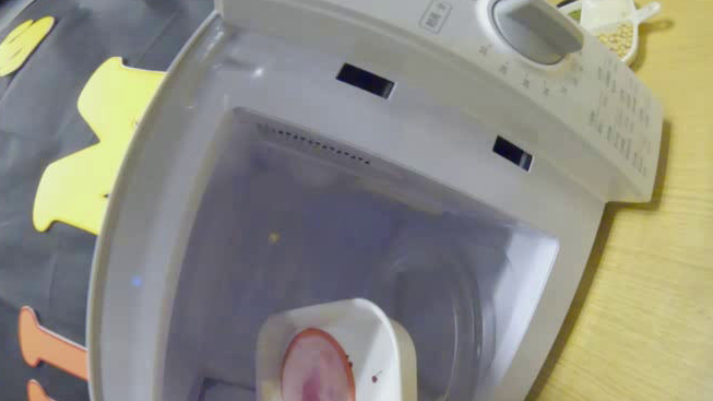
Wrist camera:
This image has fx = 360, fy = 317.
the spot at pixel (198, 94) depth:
11.9 centimetres
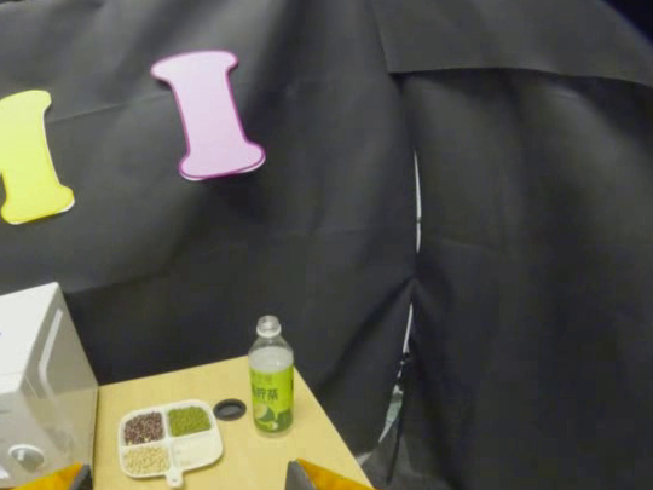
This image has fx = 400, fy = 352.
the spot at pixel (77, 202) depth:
62.8 centimetres
